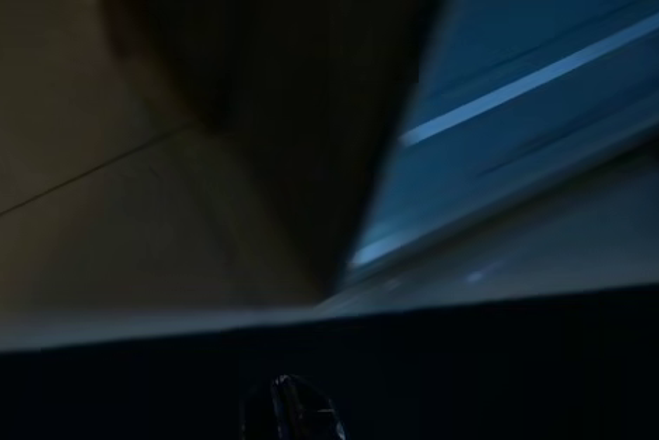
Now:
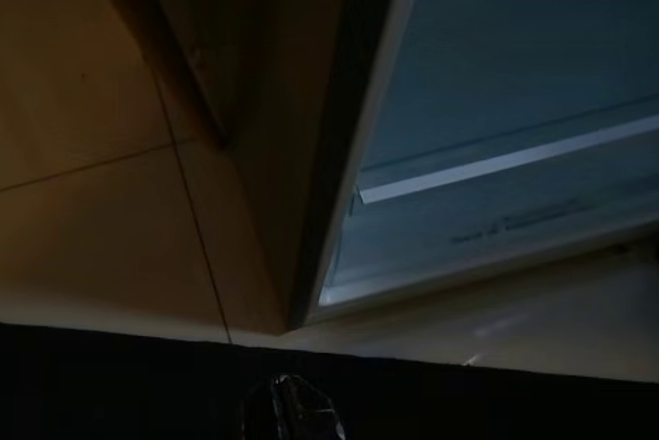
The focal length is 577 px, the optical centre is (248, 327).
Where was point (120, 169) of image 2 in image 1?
[115, 173]
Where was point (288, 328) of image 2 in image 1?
[324, 296]
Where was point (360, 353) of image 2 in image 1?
[399, 307]
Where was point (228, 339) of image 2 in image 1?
[259, 321]
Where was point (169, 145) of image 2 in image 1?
[160, 140]
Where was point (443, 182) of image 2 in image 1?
[485, 103]
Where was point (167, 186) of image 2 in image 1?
[168, 181]
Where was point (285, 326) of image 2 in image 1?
[321, 295]
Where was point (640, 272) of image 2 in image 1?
[646, 178]
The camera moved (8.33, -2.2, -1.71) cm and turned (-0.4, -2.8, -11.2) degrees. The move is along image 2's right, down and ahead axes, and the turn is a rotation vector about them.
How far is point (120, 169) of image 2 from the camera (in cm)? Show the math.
In image 1: (115, 173)
Lens distortion: small
Without the rotation = (115, 173) rotated by (0.4, 2.8, 11.2) degrees = (176, 150)
Parallax in x = 176 - 120 = 56 px
Pixels from centre = 176 - 248 = -72 px
Depth = (focal length × move right - pixels from centre × move ahead) / parallax = (577 × 8.33 - (-72) × (-1.71)) / 56 = (4806.41 - 123.12) / 56 = 4683.29 / 56 = 83.6 cm
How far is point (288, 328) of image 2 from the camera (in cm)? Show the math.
In image 1: (324, 296)
Lens distortion: small
Without the rotation = (324, 296) rotated by (0.4, 2.8, 11.2) degrees = (358, 310)
Parallax in x = 358 - 288 = 70 px
Pixels from centre = 358 - 248 = 110 px
Depth = (focal length × move right - pixels from centre × move ahead) / parallax = (577 × 8.33 - 110 × (-1.71)) / 70 = (4806.41 - (-188.1)) / 70 = 4994.51 / 70 = 71.4 cm
